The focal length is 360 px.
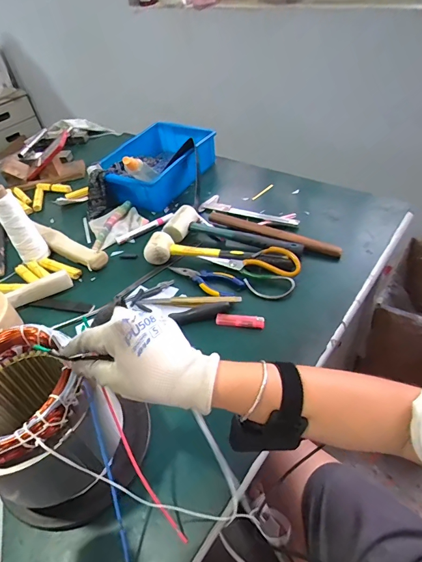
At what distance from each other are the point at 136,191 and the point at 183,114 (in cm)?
108.2

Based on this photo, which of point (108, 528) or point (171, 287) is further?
point (171, 287)

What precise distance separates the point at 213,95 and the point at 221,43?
0.226m

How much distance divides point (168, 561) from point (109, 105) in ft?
7.163

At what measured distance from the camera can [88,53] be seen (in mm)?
1913

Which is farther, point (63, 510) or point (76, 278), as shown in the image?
point (76, 278)

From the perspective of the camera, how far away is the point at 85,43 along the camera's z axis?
188.6cm

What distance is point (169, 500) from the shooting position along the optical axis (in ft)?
1.439

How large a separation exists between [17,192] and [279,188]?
2.327ft

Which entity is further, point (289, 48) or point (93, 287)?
point (289, 48)

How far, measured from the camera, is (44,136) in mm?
1239

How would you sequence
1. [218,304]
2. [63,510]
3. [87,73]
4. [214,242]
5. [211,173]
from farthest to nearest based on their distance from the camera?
[87,73]
[211,173]
[214,242]
[218,304]
[63,510]

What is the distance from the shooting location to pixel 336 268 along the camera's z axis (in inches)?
26.87

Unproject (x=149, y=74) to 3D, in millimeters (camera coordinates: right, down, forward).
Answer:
(-293, -984, 1726)

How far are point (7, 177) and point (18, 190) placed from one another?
5.7 cm

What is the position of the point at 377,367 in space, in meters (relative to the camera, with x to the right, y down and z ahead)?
(0.518, 0.271, 1.128)

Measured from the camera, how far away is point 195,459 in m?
0.465

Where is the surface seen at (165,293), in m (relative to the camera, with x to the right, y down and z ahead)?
(-0.084, 0.022, 0.676)

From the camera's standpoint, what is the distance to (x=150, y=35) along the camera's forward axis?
1549 millimetres

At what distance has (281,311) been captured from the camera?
61.0 cm

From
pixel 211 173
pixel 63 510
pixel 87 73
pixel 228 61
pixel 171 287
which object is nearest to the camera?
pixel 63 510

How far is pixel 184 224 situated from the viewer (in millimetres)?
761

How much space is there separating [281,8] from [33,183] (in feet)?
2.917
